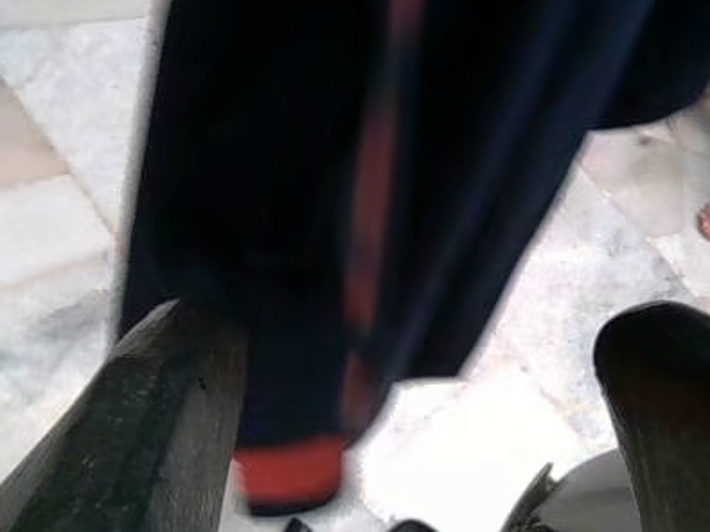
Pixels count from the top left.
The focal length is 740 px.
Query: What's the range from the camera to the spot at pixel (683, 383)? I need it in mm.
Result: About 80 mm.
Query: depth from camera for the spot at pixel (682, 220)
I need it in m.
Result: The camera is 1.107 m from the spot at pixel (682, 220).
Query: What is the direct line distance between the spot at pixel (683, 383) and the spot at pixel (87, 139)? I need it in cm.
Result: Best guess: 88.9 cm.
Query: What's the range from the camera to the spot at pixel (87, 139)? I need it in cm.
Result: It's about 87.9 cm away.
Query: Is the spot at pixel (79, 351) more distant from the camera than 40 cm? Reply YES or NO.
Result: YES
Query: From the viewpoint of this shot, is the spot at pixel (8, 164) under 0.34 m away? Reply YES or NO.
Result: NO
